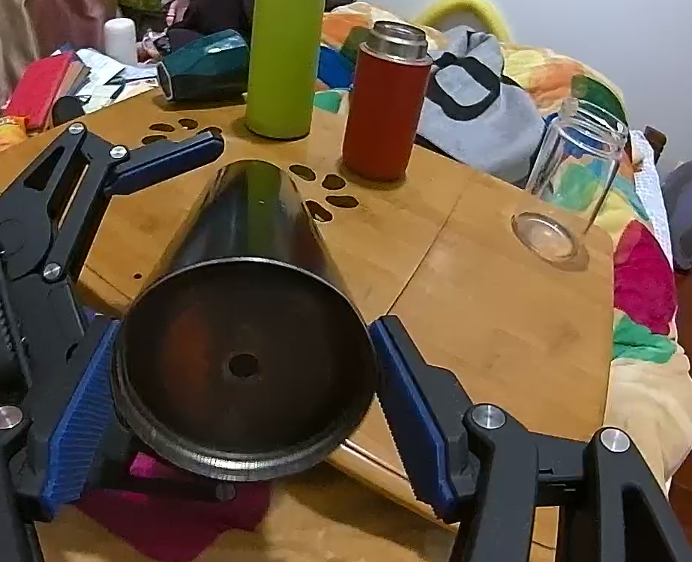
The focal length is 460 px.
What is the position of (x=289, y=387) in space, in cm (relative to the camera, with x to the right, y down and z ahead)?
(-1.3, 2.6, 11.2)

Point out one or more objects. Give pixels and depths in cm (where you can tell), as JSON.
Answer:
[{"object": "green bottle", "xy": [286, 43], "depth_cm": 35.4}, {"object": "tall black cup", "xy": [249, 313], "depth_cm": 10.4}, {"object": "wooden table", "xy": [477, 283], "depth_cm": 31.9}, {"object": "clear glass", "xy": [571, 186]}, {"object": "red thermos", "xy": [384, 107], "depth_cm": 34.6}]

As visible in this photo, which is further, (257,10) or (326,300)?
(257,10)

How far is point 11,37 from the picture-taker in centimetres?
126.7

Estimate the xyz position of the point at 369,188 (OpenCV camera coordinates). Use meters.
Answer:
(0.020, -0.076, 0.381)

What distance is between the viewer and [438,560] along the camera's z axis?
0.213 m

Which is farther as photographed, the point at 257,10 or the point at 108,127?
the point at 108,127

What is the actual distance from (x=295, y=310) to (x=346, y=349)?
0.017 meters

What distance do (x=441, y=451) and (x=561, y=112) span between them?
1.076ft

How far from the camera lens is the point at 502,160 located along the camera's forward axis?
569 mm

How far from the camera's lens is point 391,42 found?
31.4 cm

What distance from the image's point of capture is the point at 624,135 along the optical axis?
0.974 feet

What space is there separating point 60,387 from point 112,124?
0.394 m

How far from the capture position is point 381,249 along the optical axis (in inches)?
12.76

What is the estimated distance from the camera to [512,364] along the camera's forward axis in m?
0.271

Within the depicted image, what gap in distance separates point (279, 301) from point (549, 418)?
0.213 meters

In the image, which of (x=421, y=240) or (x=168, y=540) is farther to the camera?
(x=421, y=240)

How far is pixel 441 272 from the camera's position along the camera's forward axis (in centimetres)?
31.9
